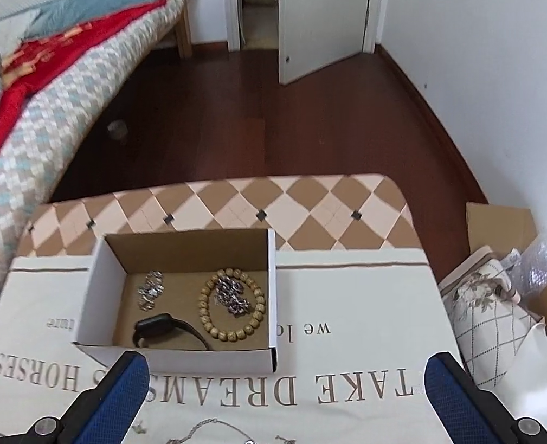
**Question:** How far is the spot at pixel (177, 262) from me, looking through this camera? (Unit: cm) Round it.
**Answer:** 35

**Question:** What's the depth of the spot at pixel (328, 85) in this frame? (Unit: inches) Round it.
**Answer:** 63

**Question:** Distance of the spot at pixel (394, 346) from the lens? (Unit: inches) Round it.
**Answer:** 12

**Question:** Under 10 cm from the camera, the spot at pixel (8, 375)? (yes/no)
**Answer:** No

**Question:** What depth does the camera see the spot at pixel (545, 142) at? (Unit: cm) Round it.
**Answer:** 65

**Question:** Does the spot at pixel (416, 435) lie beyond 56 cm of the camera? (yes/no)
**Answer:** No

